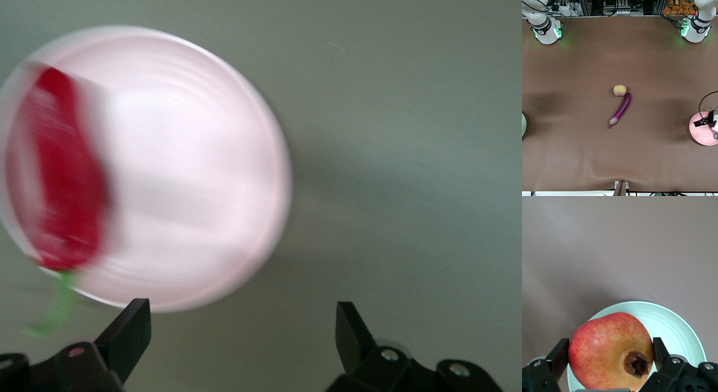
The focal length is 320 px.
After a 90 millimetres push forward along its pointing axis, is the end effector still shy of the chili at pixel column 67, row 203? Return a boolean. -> false
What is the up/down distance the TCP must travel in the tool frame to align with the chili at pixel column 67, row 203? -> According to the wrist camera, the chili at pixel column 67, row 203 sits relative to the claw's center line at 55 millimetres up.
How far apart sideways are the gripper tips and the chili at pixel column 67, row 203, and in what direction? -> I need to move sideways to line up with the chili at pixel column 67, row 203, and the move is 121 millimetres to the left.
